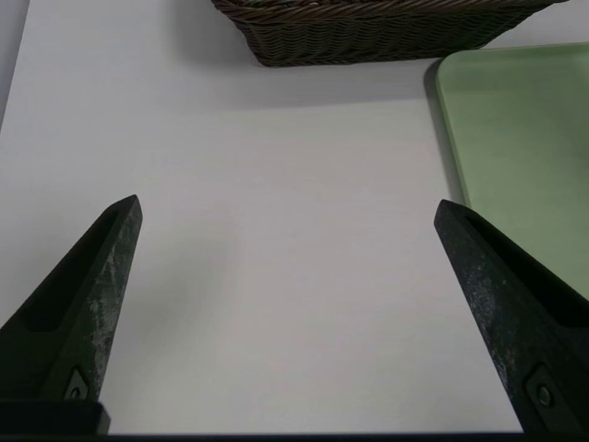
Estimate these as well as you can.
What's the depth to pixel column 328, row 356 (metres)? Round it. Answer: It's about 0.30 m away.
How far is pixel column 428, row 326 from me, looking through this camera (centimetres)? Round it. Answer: 31 cm or so.
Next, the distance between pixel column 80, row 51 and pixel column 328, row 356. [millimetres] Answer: About 397 mm, straight-line.
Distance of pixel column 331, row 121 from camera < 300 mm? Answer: No.
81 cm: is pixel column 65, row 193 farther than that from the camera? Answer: No.
